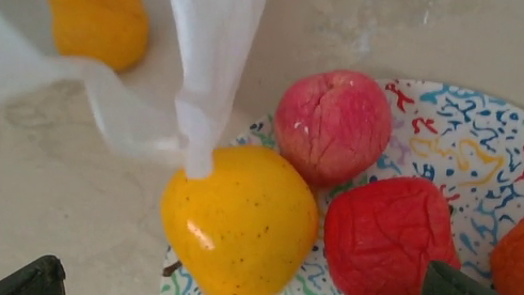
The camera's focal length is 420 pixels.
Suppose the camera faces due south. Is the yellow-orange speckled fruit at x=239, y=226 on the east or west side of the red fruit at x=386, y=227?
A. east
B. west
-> A
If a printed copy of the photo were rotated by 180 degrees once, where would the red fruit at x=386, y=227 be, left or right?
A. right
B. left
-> B
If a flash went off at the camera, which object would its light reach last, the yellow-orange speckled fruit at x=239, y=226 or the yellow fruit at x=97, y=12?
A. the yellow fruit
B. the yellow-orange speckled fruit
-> A
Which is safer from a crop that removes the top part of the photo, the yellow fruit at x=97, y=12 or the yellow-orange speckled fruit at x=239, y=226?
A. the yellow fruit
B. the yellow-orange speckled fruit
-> B
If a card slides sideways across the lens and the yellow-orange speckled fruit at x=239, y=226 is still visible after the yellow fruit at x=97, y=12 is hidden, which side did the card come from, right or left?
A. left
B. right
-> A
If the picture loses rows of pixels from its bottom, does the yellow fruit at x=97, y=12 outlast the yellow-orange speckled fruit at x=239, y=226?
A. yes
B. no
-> A
